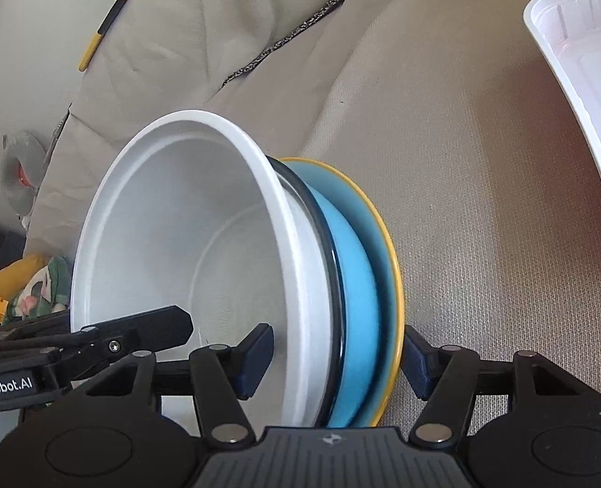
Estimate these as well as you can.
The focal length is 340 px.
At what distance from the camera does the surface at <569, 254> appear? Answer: 11.3 centimeters.
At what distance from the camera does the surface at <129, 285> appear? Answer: 15.1 centimeters.
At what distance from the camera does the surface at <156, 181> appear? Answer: 13.3 centimeters.
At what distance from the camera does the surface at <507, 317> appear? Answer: 12.6 centimeters.
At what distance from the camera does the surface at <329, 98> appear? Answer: 26.8 centimeters.
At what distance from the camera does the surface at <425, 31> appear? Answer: 23.2 centimeters.
